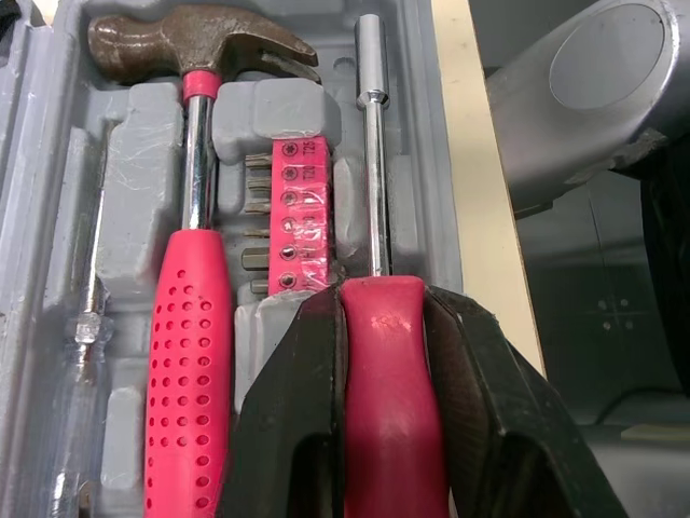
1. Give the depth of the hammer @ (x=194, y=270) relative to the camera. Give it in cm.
11.1 cm.
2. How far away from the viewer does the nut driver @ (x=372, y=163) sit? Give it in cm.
Somewhere near 11.8 cm.
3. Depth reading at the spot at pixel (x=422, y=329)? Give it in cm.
The spot at pixel (x=422, y=329) sits about 8.4 cm away.
